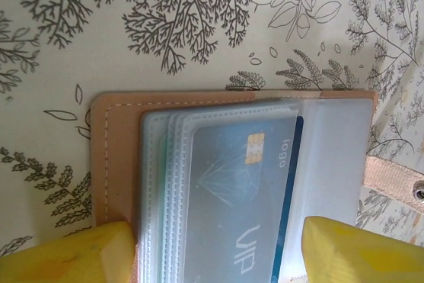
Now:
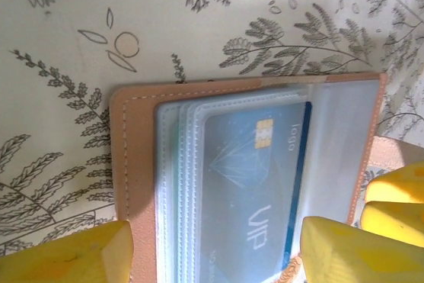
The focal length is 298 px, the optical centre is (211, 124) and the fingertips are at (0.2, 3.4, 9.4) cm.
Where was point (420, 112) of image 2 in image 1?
[405, 136]
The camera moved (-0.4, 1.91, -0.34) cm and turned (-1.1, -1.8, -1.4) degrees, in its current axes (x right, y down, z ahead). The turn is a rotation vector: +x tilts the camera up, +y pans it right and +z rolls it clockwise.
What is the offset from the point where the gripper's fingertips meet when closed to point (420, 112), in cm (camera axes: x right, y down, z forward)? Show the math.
In image 1: (405, 136)
Lens distortion: small
With the camera's turn undone = (405, 136) rotated by (1.1, 1.8, 1.4) degrees = (418, 135)
Parallax in y = 135 − 112 = 23 px
Pixels from centre = 135 − 124 = 11 px
Depth = (focal length × move down − pixels from centre × move ahead) ÷ parallax = (298 × 1.91 − 11 × (-0.34)) ÷ 23 = (569.18 − (-3.74)) ÷ 23 = 572.92 ÷ 23 = 24.9 cm
Right of the camera ≈ 17.8 cm
Down from the camera ≈ -1.0 cm
From the fingertips = (right, down, depth) − fingertips = (17.8, -1.0, 24.9) − (0.2, 3.4, 9.4) = (17.6, -4.4, 15.5) cm
Between the fingers? no
